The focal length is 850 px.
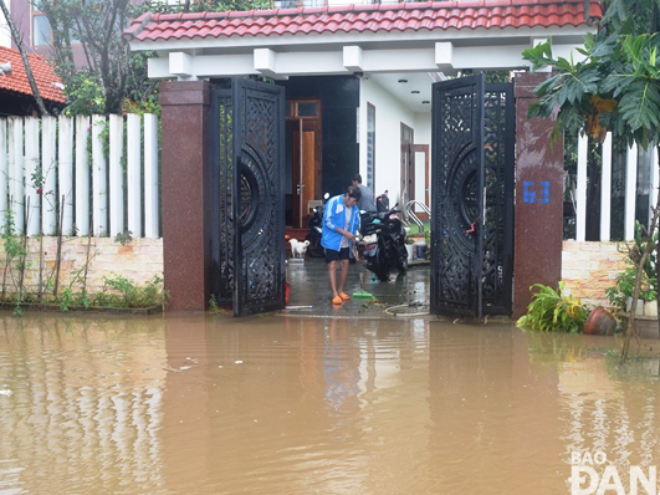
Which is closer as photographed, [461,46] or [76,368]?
[76,368]

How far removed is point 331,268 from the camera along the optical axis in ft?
37.6

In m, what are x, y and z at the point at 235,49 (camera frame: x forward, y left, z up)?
(10.93, 1.22, 2.56)

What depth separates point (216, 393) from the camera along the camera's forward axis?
6.63 metres

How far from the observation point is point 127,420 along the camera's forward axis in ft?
19.2

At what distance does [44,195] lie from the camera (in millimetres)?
11183

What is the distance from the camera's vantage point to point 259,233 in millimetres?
10532

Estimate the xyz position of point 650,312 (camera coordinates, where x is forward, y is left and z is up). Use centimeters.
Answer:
(870, -331, -67)

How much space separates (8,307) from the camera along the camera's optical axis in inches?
438

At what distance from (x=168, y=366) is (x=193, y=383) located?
0.75 metres

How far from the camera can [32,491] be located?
4.50 metres

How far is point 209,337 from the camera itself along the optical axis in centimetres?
905

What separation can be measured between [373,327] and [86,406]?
4.15 metres

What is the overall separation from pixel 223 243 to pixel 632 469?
6.94 meters

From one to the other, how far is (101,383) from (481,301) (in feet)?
15.0

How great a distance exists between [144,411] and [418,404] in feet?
6.54

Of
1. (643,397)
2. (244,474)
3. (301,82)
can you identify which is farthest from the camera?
(301,82)

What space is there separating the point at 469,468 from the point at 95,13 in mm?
11285

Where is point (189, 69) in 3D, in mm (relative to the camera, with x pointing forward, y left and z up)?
(10978, 1820, 2312)

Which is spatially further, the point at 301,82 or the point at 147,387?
the point at 301,82

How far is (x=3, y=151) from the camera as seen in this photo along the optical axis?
1138 centimetres

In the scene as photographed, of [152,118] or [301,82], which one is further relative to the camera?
[301,82]

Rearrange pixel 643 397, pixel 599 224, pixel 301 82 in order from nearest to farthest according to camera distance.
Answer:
1. pixel 643 397
2. pixel 599 224
3. pixel 301 82
